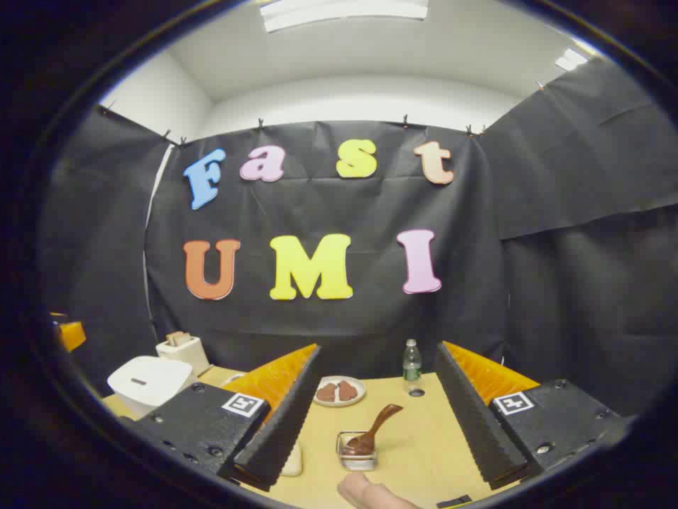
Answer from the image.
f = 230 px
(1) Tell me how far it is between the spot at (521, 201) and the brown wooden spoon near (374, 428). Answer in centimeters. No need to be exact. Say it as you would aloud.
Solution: one hundred six centimetres
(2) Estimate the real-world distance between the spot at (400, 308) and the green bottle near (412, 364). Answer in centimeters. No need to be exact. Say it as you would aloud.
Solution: thirty-one centimetres
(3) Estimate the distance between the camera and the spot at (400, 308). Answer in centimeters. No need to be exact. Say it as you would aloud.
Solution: eighty-eight centimetres
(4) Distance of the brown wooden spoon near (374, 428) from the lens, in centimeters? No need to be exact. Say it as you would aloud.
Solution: thirty-one centimetres
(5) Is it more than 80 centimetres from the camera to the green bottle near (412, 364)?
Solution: no
